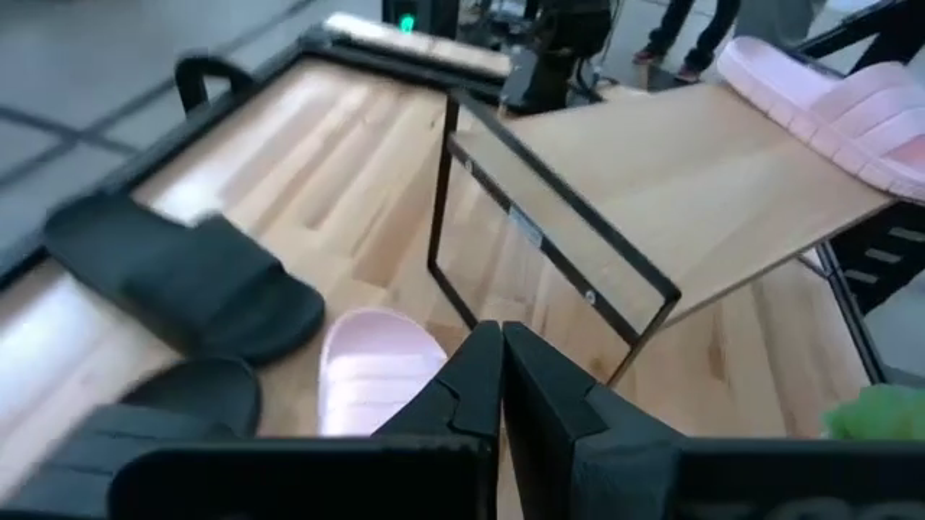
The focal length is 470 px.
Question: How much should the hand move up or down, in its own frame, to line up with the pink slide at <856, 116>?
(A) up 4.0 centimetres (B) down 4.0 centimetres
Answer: A

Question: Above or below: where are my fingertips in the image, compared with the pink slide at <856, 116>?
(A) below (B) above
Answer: A

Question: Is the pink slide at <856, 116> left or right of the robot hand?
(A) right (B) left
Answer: A

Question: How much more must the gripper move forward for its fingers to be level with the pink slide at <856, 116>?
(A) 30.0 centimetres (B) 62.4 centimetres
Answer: A

